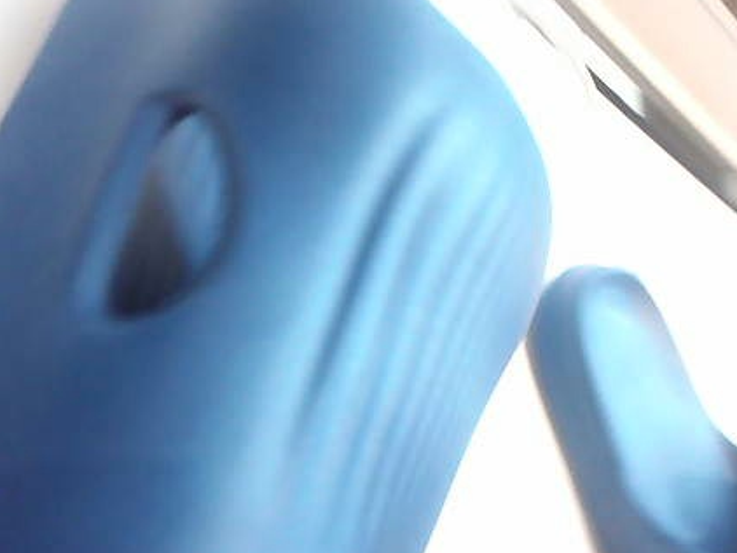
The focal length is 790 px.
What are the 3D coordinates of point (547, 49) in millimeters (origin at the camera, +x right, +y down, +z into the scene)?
(102, -129, 448)

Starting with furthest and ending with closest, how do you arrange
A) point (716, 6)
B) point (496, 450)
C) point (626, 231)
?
point (716, 6), point (626, 231), point (496, 450)

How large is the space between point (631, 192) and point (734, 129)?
196mm

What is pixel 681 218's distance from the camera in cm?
49.8

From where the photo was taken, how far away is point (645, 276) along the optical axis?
1.434 feet

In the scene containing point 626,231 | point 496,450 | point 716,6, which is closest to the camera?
point 496,450

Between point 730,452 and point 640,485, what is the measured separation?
8.3 cm

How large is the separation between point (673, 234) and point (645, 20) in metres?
0.155

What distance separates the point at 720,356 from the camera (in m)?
0.466

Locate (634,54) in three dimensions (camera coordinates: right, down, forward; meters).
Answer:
(0.180, -0.150, 0.530)

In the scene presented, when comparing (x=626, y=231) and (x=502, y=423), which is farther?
(x=626, y=231)

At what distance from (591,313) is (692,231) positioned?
20.9cm

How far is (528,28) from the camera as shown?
439mm

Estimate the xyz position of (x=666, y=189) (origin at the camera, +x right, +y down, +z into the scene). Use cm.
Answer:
(19.0, -5.6, 49.7)

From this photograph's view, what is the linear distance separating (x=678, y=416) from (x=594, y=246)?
100mm

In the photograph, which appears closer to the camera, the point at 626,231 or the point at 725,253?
the point at 626,231

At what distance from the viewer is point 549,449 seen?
329 millimetres

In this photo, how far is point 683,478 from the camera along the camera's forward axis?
335mm

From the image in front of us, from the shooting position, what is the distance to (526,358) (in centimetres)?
34.2

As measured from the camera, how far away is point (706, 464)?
350 millimetres

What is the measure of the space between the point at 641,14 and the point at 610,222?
0.181 m

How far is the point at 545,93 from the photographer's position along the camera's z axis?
429 millimetres
